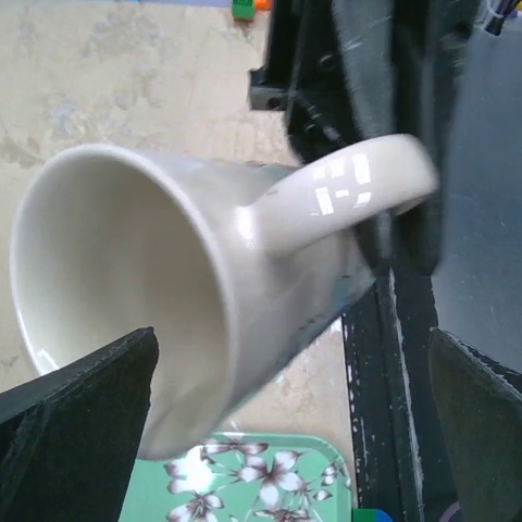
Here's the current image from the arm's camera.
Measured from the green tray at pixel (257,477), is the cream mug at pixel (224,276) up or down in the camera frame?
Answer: up
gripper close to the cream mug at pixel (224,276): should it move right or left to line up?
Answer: left
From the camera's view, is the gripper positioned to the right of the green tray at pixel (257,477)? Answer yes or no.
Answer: yes
